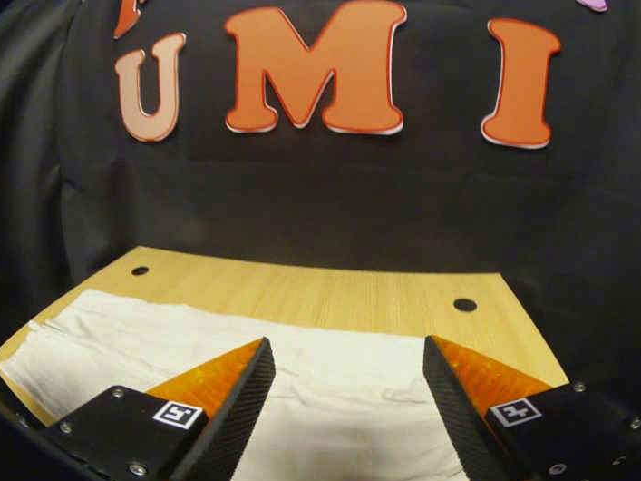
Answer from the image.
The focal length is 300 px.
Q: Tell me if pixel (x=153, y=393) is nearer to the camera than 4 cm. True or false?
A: false
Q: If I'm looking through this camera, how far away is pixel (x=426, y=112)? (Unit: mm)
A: 367
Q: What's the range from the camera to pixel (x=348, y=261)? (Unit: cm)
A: 54.6
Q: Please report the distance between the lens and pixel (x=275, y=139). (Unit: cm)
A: 46.5
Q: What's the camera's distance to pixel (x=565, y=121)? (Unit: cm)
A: 30.7
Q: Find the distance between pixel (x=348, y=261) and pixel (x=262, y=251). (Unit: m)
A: 0.172
